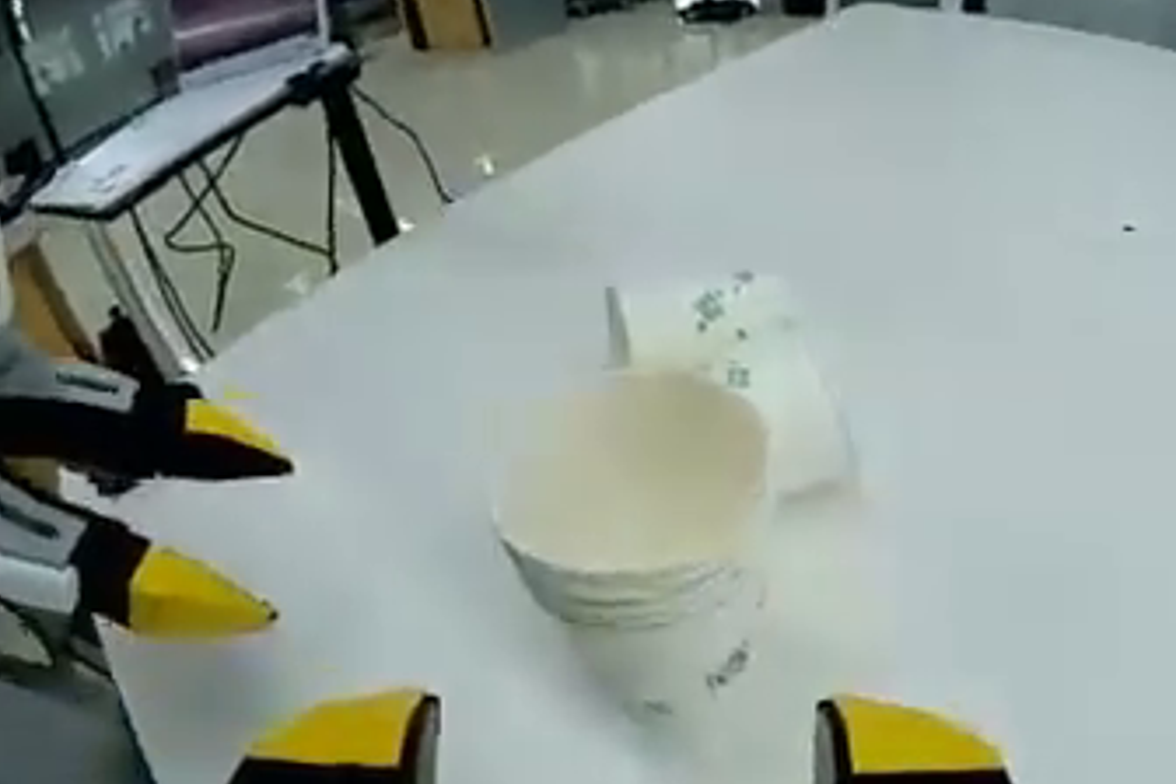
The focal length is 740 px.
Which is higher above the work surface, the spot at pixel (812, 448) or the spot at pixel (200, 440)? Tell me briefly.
The spot at pixel (200, 440) is higher.
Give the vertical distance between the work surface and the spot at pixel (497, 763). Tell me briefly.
Its height is 0 mm.
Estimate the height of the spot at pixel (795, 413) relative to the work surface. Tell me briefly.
Its height is 56 mm.
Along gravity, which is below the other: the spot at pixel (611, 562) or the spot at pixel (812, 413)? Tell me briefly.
The spot at pixel (812, 413) is lower.
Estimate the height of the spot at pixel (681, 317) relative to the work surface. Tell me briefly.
Its height is 60 mm.
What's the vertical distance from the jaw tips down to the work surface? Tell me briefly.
The drop is 123 mm.
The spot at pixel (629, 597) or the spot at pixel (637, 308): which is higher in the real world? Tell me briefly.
It's the spot at pixel (629, 597).
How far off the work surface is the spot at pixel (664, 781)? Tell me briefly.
Its height is 0 mm.
